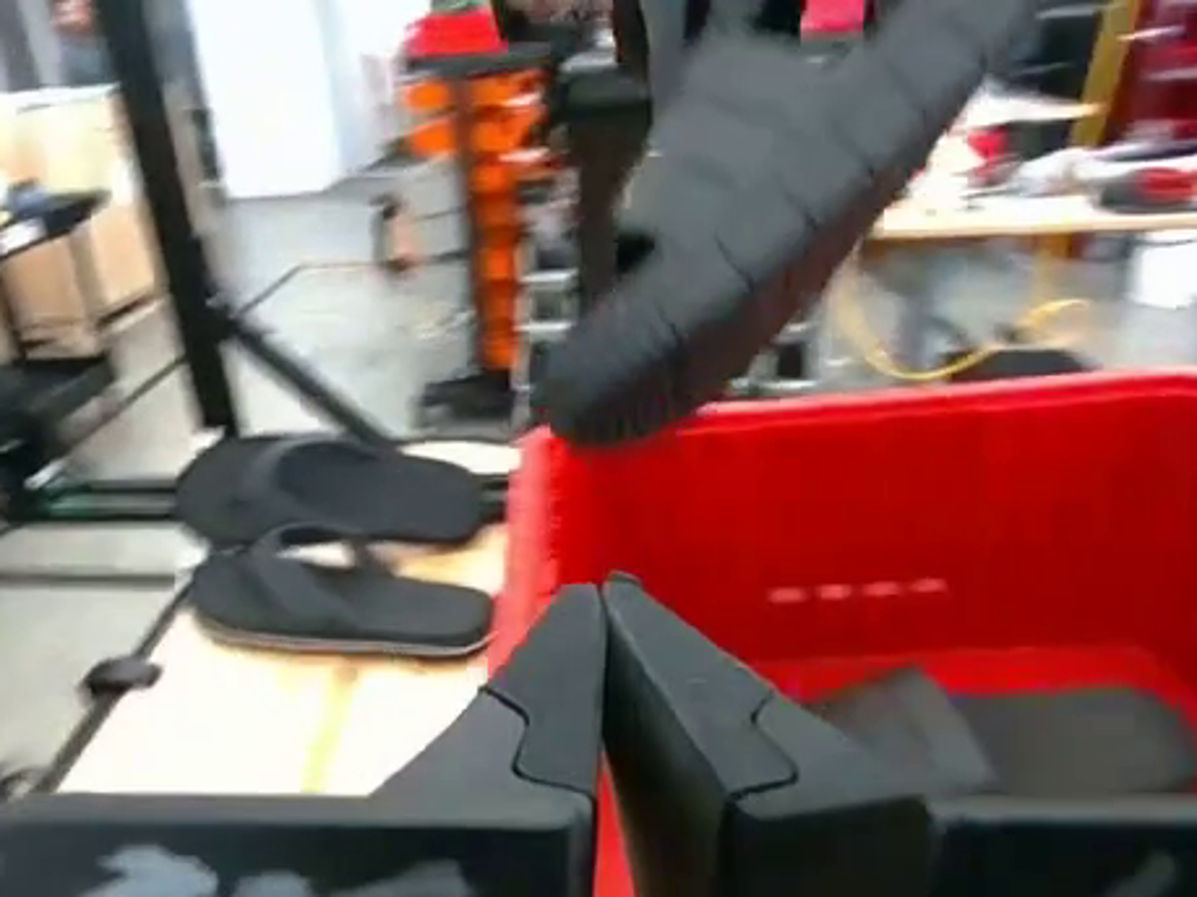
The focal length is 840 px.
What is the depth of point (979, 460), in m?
0.523
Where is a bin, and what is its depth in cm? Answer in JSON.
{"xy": [1049, 533], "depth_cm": 54.2}
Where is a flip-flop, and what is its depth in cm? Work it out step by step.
Location: (262, 483)
Endpoints: (178, 492), (483, 489)
Span in the image = sqrt((483 - 178)**2 + (492 - 489)**2) = 305 px
True span ~ 28.3 cm
Distance from the camera = focal length * true span / span in the image = 840 * 28.3 / 305 = 77.9 cm
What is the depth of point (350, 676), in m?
0.641
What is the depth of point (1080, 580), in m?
0.555
